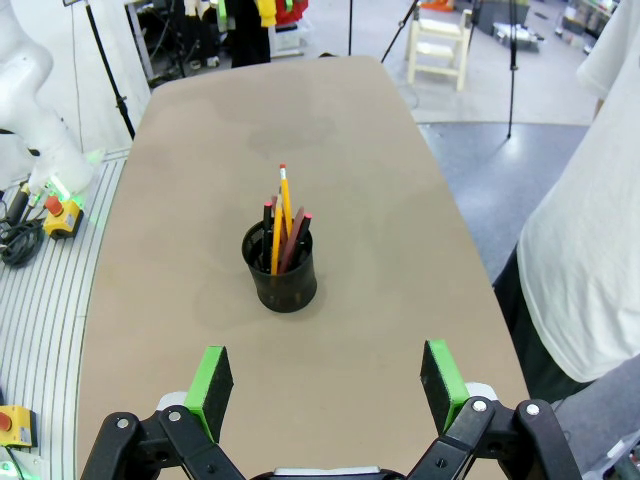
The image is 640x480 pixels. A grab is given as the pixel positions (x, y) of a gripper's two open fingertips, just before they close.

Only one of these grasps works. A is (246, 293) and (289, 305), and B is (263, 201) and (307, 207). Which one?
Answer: B

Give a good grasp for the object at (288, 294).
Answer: [[268, 191], [303, 206]]

